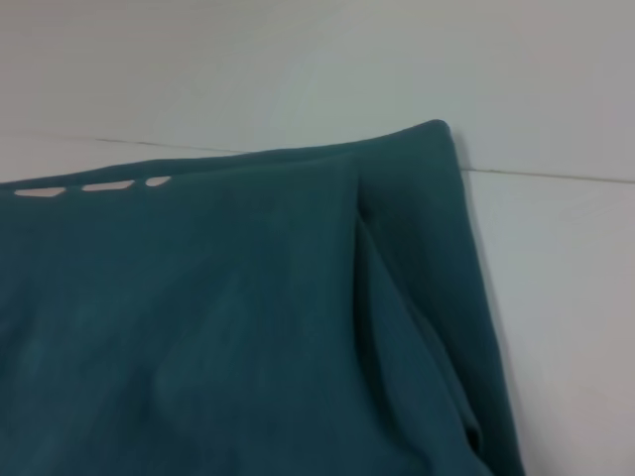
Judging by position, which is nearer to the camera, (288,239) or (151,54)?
(288,239)

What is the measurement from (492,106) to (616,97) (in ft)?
0.229

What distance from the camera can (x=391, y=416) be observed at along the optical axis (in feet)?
0.822

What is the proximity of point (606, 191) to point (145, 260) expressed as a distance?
24.7 centimetres

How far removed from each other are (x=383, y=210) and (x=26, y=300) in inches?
7.82

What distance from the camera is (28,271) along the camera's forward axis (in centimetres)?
34.0

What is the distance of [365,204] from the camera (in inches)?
13.02

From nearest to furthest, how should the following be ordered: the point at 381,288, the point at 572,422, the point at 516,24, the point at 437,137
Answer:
the point at 572,422 < the point at 381,288 < the point at 437,137 < the point at 516,24

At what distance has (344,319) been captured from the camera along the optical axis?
0.280 meters

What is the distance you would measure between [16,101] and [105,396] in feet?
0.970

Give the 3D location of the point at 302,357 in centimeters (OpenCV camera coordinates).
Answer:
(-0.9, 5.3, 27.0)

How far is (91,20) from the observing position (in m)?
0.534

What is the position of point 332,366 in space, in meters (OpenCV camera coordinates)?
(0.004, 0.056, 0.265)

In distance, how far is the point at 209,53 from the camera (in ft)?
1.527

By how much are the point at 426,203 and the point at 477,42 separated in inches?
6.09

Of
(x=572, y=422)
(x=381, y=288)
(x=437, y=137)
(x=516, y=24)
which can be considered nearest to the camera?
(x=572, y=422)

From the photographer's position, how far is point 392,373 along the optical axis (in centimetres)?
25.9

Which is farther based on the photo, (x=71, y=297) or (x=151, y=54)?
(x=151, y=54)

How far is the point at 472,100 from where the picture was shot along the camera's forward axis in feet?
1.233

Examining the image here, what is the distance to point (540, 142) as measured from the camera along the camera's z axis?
34.2 centimetres

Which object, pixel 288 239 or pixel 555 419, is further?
pixel 288 239

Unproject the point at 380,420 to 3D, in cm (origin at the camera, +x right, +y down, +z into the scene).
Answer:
(2.4, 7.5, 25.0)

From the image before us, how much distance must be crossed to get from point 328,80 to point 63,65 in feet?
0.751
